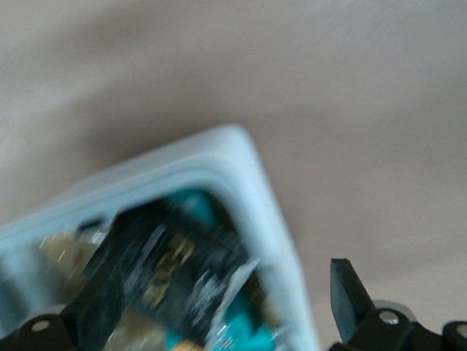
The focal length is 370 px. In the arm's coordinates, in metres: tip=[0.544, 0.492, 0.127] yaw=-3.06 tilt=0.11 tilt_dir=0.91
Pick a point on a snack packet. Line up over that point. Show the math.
Snack packet: pixel (167, 271)
Spot straight below the gripper: (228, 262)
Error right in the picture ≈ -0.027 m
Error up in the picture ≈ -0.003 m
Picture right, in the arm's axes = (cos(yaw), sin(yaw)) = (cos(-3.06), sin(-3.06)) = (-0.997, -0.082)
Picture up, in the arm's axes = (-sin(yaw), cos(yaw)) = (0.082, -0.997)
Move = error right × picture right + error up × picture up = -0.027 × (-0.997, -0.082) + (-0.003) × (0.082, -0.997) = (0.027, 0.005) m
Goal = tip + move = (0.544, 0.492) + (0.027, 0.005) = (0.571, 0.497) m
Length of the move = √(0.027² + 0.005²) = 0.027 m
Lined up already (within 0.02 m)? 0.027 ≥ 0.02, so no
